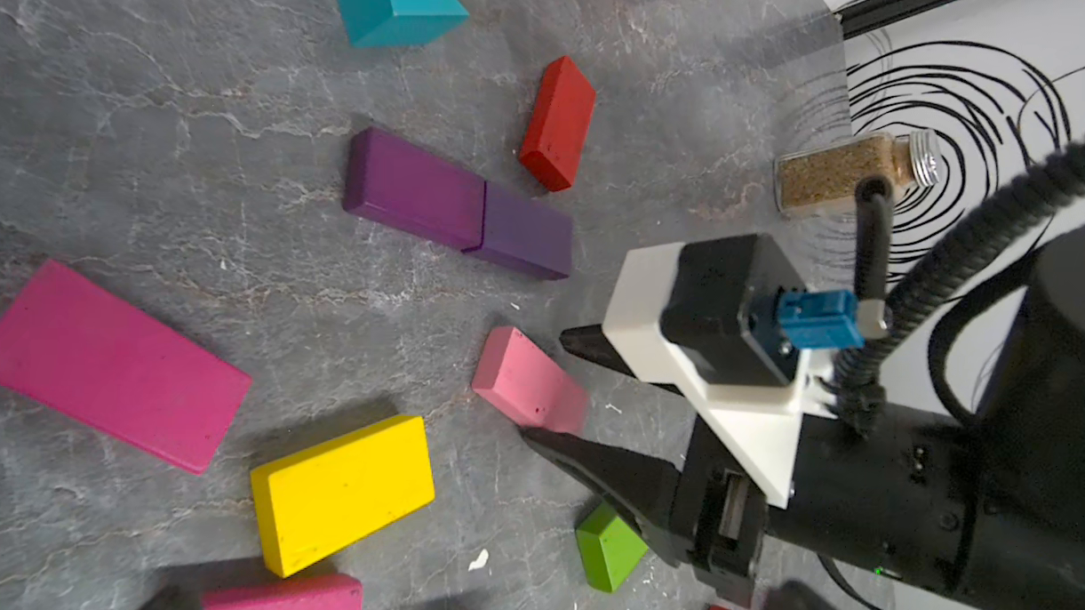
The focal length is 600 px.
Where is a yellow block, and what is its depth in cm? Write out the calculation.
Location: (356, 481)
Opposite edges: (259, 527), (429, 462)
Size in pixels = √((429 - 259)² + (527 - 462)²) = 182 px
Physical size ≈ 6.1 cm
Depth = focal length × physical size / size in pixels = 600 × 6.1 / 182 = 20.1 cm
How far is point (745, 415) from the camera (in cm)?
18.6
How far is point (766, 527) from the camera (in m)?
0.22
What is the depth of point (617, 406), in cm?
33.2
